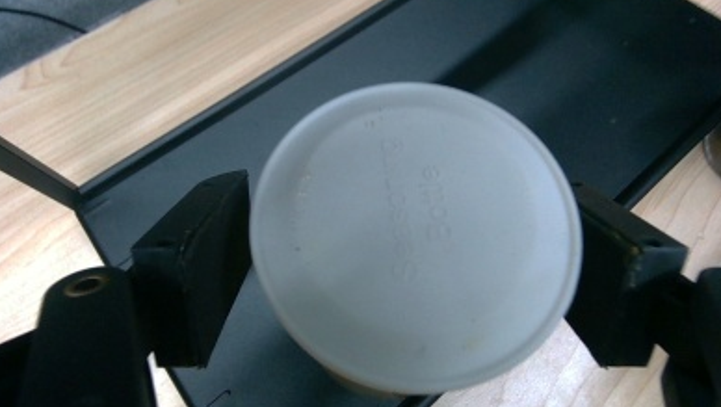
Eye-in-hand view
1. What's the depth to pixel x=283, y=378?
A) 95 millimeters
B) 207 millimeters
B
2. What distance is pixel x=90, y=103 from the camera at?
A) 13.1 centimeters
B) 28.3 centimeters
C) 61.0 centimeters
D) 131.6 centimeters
B
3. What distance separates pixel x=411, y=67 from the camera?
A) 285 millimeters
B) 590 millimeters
A
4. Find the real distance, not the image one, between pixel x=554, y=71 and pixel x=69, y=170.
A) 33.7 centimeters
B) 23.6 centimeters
A
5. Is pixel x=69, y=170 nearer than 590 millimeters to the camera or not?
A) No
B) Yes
B
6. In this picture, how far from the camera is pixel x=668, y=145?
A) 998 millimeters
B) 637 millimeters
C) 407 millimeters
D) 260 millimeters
D
